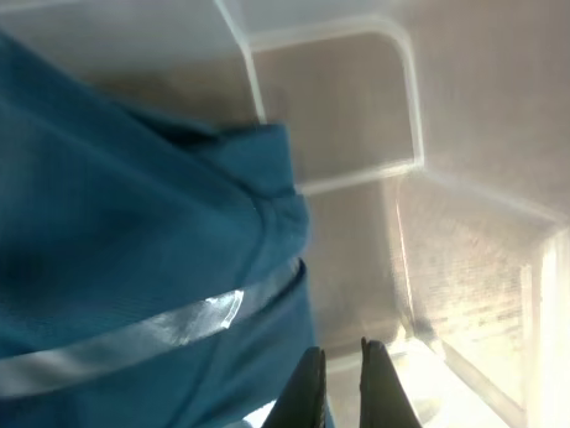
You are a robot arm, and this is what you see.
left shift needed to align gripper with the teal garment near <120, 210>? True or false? true
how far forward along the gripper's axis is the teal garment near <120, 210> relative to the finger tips Looks like 8.0 centimeters.
